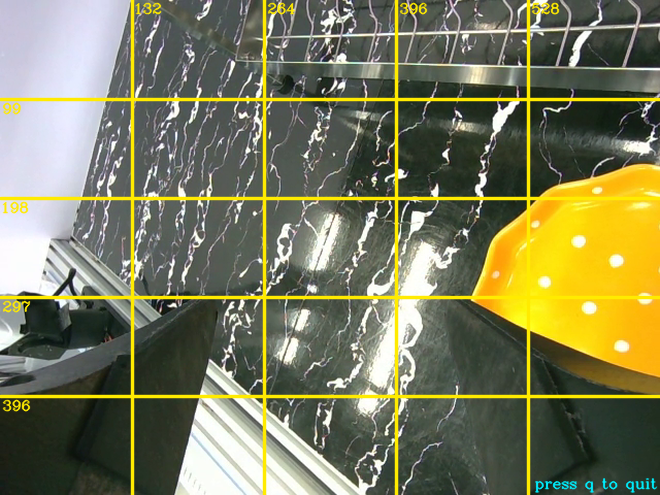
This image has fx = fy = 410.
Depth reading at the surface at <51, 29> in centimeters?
About 71.7 cm

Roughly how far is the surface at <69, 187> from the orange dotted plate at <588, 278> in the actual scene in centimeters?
About 92.9 cm

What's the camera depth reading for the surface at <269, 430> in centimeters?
About 44.7 cm

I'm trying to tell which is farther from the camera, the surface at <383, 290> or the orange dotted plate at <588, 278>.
The surface at <383, 290>

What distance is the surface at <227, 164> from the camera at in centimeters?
About 52.4 cm

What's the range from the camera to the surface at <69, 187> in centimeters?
About 83.4 cm

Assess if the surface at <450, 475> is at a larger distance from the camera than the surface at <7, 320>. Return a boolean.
False

